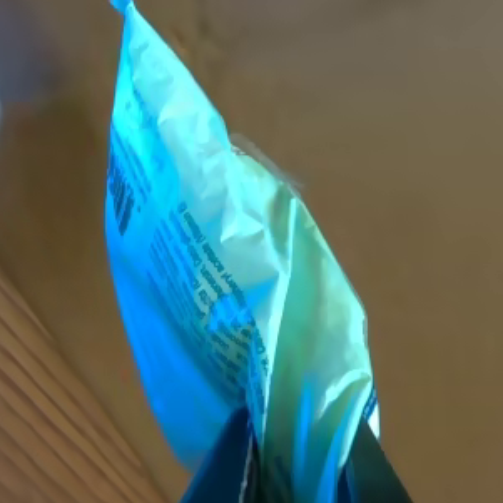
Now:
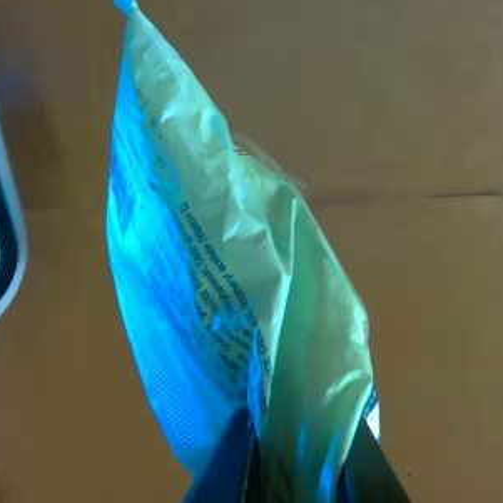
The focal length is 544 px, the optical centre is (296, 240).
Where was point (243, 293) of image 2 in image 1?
moved
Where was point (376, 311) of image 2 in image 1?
[464, 146]
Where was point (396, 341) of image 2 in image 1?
[497, 183]
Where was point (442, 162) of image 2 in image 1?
out of view
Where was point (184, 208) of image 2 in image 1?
moved
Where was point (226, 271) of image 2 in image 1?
moved
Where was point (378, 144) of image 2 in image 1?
out of view
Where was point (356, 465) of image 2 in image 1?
on the gripper
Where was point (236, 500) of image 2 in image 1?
on the gripper
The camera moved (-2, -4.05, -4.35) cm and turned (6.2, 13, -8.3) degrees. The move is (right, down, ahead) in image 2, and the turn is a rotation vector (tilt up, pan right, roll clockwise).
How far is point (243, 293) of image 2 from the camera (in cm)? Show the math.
Same point in image 1: it moved, so can't triangulate
Depth by eye: about 9.2 cm
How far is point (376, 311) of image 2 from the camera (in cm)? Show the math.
Same point in image 1: (464, 146)
Lens distortion: small
Without the rotation = (464, 146) rotated by (-6.2, -13, 8.3) degrees = (342, 224)
Shift in y = 224 - 311 = -87 px
Pixels from centre = 224 - 240 = -16 px
Depth = (focal length * move down - pixels from centre * move ahead) / shift = (544 * (-4.05) - (-16) * (-4.35)) / (-87) = (-2203.2 - 69.6) / (-87) = -2272.8 / (-87) = 26.1 cm
